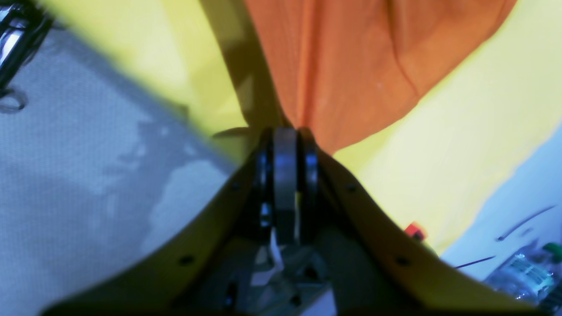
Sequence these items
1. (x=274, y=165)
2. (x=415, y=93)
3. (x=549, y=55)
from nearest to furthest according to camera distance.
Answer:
(x=274, y=165)
(x=415, y=93)
(x=549, y=55)

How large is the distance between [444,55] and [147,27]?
178 mm

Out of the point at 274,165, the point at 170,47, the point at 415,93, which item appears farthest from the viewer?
the point at 415,93

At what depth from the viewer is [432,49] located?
0.177 metres

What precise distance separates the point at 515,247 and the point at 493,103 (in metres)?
0.336

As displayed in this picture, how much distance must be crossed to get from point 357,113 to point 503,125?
8.00 inches

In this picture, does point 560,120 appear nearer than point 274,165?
No

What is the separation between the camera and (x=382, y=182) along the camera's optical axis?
0.221 m

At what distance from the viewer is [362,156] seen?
193 mm

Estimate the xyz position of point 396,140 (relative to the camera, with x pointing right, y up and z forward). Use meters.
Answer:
(0.088, 0.013, 0.209)

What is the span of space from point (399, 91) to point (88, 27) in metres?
0.166

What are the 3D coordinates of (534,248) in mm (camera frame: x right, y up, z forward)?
(451, -160, 475)

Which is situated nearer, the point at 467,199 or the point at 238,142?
the point at 238,142

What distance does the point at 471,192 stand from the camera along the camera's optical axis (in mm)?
296

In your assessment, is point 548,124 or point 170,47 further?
point 548,124

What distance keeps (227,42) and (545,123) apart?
0.375 m

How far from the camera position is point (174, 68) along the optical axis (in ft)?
0.447

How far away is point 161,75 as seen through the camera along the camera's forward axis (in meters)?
0.135

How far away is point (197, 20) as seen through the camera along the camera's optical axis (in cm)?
13.0

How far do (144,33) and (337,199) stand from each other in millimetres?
112

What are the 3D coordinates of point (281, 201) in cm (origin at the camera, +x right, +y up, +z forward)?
(0.0, -1.4, 9.2)

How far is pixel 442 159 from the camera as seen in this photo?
0.245 m

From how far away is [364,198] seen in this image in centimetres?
7.9
